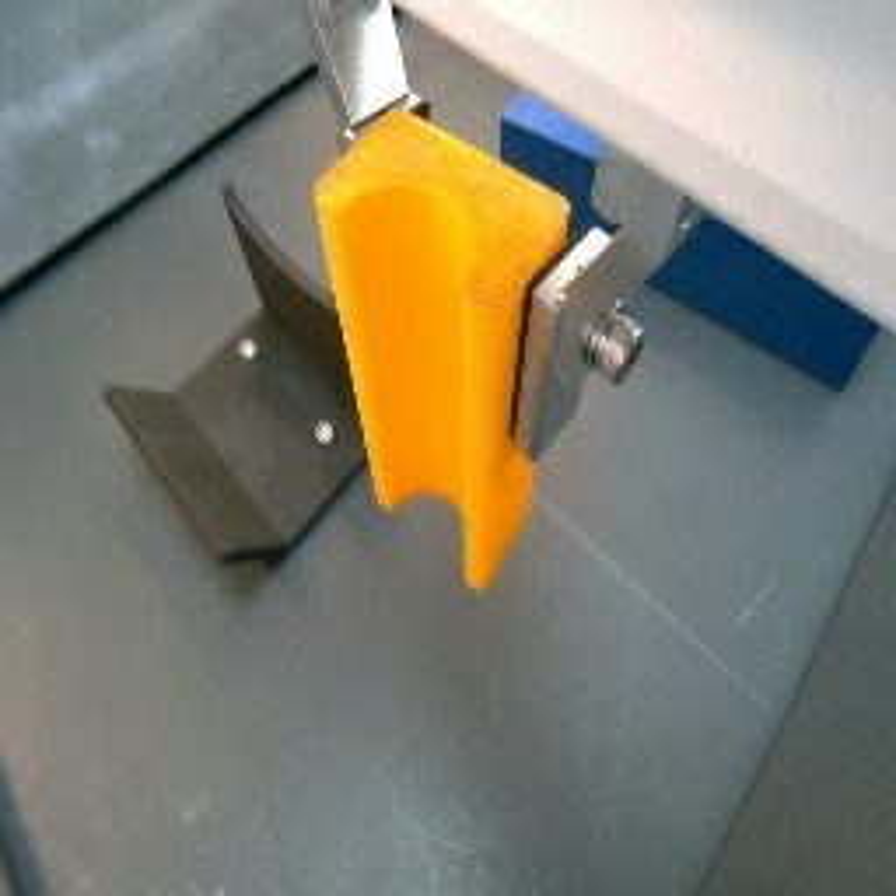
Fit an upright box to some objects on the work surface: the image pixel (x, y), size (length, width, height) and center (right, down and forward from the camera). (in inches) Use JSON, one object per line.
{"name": "black metal bracket", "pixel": [257, 442], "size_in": [4.6, 4.1, 2.2], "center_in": [-4.3, -0.8, 11.5]}

